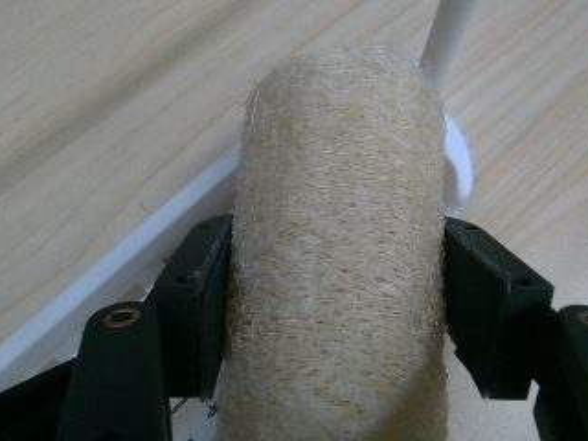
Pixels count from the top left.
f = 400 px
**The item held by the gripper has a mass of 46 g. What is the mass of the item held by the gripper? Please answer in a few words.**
46 g

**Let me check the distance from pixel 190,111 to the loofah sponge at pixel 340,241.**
Approximately 105 millimeters.

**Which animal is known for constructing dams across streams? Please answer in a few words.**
The beaver

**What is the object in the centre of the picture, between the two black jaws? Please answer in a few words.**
A loofah sponge

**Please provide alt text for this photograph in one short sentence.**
A black gripper holds a tan loofah sponge above a pale, wood-grained surface.

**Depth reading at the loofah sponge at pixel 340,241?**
Estimated at 62 millimeters.

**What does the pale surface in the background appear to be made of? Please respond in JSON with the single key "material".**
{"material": "wood"}

